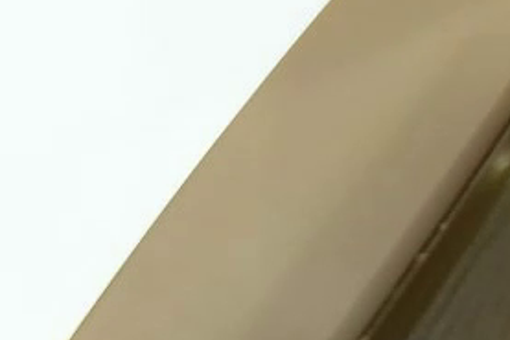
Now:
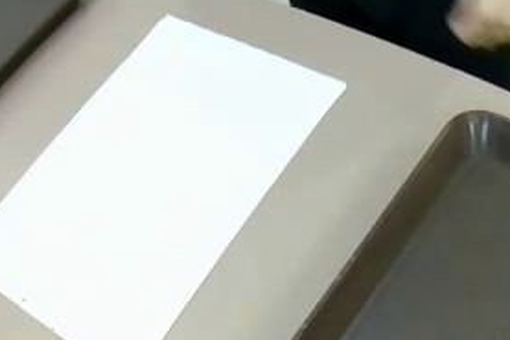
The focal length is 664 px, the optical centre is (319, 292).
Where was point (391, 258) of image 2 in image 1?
[481, 224]
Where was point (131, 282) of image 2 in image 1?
[22, 212]
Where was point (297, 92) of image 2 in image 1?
out of view
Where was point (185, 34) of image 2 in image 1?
out of view
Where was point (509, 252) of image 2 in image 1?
out of view
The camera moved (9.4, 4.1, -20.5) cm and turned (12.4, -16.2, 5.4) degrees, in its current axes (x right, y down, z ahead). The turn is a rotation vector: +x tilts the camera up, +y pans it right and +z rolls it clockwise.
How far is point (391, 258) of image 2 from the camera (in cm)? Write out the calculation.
In image 1: (481, 224)
Lens distortion: small
With the camera's turn undone = (481, 224) rotated by (-12.4, 16.2, -5.4) degrees = (700, 343)
Shift in x = 700 - 391 = 309 px
Pixels from centre = 700 - 319 = 381 px
Depth = (focal length * move right - pixels from centre * move ahead) / shift = (664 * 9.4 - 381 * (-20.5)) / 309 = (6241.6 - (-7810.5)) / 309 = 14052.1 / 309 = 45.5 cm
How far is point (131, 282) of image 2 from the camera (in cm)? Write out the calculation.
In image 1: (22, 212)
Lens distortion: too large to triangulate
Estimated depth ~ 48.7 cm
